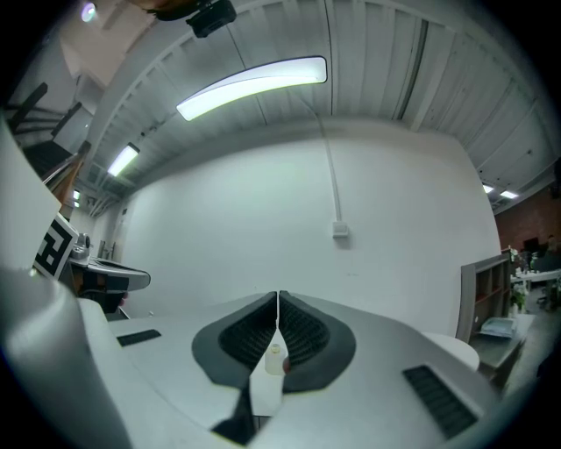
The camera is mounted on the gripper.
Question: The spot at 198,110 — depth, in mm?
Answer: 779 mm

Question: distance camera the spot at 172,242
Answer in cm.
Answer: 109.7 cm

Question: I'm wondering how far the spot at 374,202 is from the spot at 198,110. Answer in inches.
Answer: 58.6 in

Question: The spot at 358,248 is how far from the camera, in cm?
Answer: 69.5 cm

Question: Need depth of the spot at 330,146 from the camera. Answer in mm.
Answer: 965 mm

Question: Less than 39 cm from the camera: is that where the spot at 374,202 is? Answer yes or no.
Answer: No

